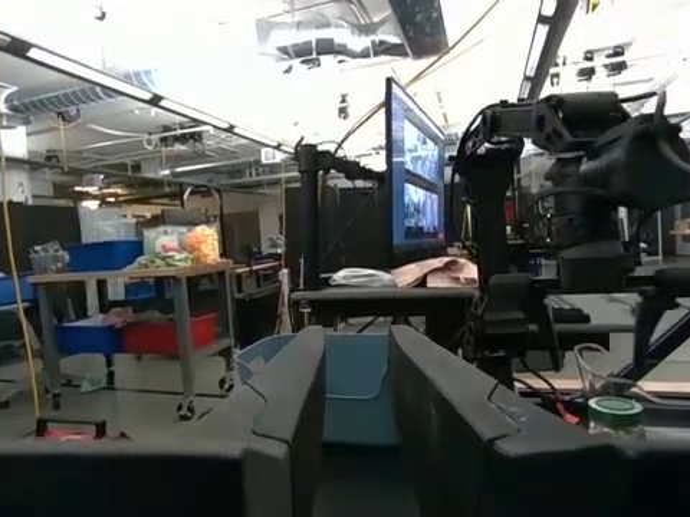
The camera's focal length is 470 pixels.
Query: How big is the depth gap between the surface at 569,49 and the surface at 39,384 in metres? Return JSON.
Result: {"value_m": 1.25}
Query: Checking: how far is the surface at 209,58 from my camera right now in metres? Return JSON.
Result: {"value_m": 4.39}
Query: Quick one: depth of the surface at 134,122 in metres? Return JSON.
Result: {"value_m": 5.52}
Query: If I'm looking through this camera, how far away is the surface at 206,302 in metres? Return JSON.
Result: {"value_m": 3.70}
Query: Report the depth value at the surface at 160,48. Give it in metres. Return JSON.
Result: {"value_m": 4.10}
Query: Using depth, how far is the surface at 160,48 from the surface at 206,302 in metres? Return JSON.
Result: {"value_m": 2.36}
